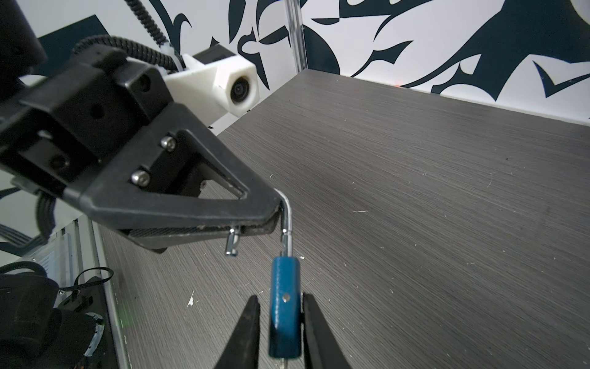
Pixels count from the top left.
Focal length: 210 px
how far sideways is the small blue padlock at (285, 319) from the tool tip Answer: 0.2 centimeters to the right.
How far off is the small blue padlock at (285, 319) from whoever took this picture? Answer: 7.7 centimeters.
